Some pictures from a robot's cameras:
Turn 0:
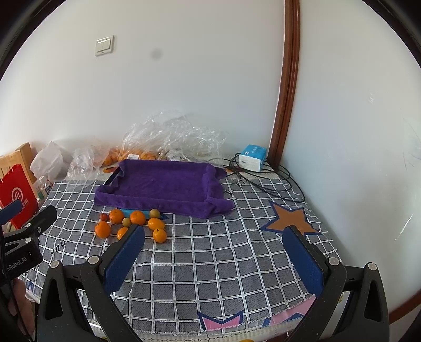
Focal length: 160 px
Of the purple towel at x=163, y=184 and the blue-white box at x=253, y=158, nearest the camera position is the purple towel.
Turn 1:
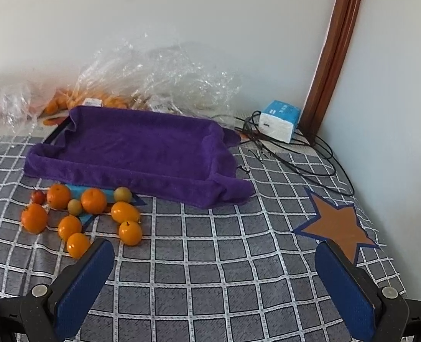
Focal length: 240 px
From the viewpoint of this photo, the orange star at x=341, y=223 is 37.5 cm away.
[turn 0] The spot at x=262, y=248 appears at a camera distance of 32.7 cm.
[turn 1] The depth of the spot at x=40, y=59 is 49.8 cm.
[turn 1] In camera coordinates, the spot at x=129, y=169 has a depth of 39.4 cm.
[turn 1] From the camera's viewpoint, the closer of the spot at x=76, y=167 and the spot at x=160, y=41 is the spot at x=76, y=167.
